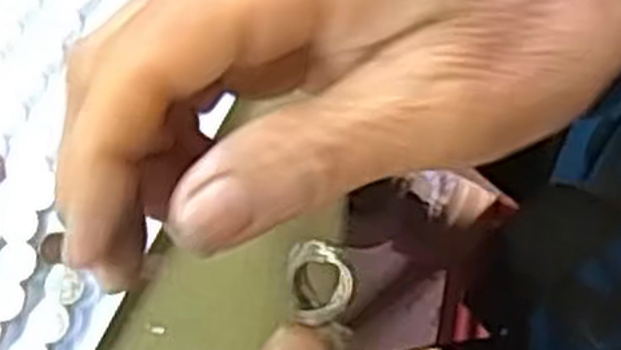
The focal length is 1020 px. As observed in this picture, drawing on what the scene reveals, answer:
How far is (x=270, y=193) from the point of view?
0.632 ft

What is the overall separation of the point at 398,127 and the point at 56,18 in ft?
0.537

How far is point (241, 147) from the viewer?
19.3 cm

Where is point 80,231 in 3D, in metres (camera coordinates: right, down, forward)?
(-0.045, 0.011, 0.197)

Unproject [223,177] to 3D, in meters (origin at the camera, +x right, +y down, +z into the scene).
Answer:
(-0.016, 0.000, 0.191)

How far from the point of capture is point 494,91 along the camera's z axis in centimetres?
19.8

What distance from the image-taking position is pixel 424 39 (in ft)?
0.642

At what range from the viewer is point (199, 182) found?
18.9 cm

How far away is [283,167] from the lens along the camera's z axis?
19.2 cm

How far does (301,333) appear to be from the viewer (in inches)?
8.74

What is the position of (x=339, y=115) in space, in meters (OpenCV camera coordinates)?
(0.005, -0.011, 0.195)

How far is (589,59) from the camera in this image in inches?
8.34

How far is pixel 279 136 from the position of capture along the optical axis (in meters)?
0.194

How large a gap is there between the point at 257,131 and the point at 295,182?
0.040 feet
